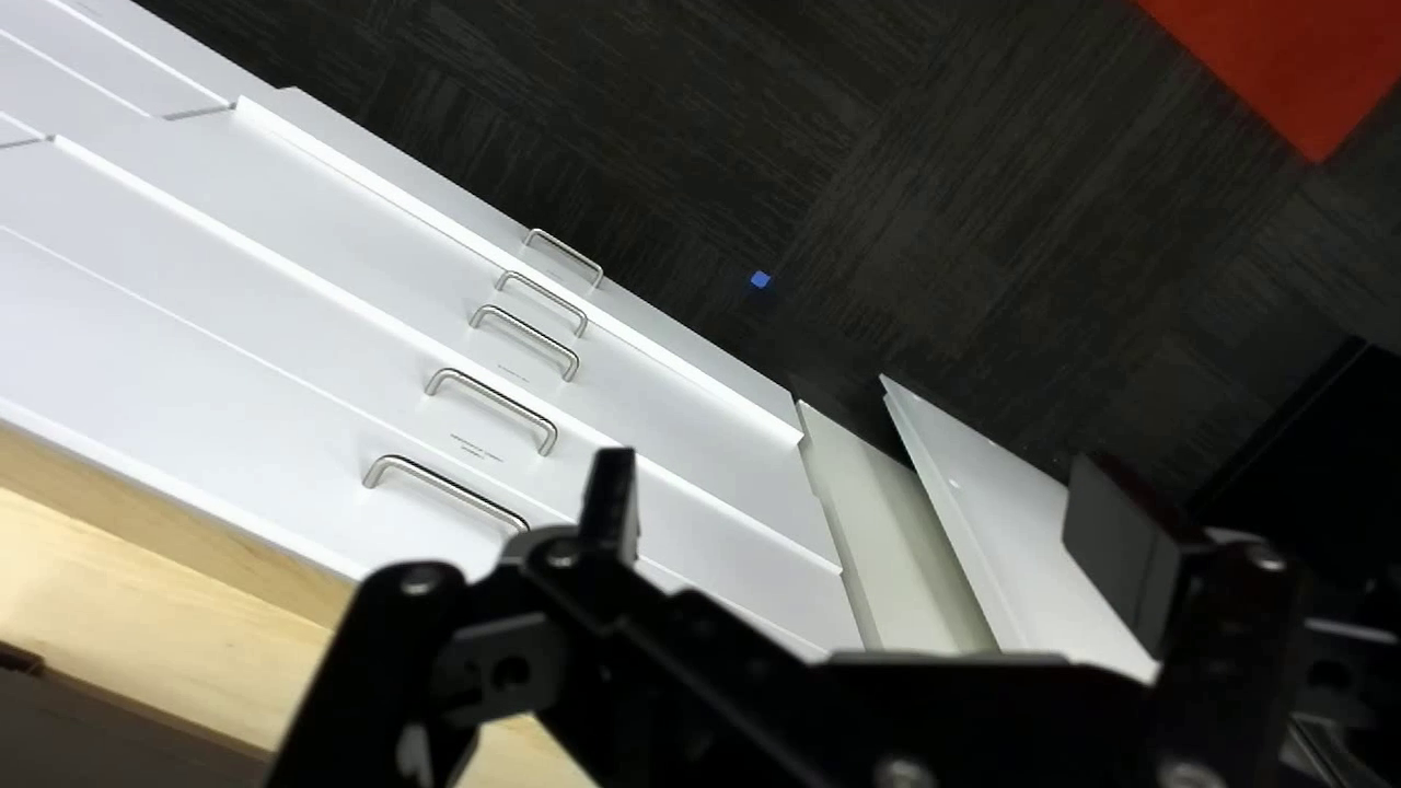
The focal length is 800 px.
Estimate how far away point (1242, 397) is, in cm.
137.5
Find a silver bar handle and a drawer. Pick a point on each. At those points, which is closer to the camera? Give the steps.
Silver bar handle: pixel (391, 461), depth ≈ 49.8 cm
Drawer: pixel (319, 228), depth ≈ 76.5 cm
Comparison: 49.8 < 76.5
Answer: silver bar handle
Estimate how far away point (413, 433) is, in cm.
58.0
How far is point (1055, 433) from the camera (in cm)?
139.1
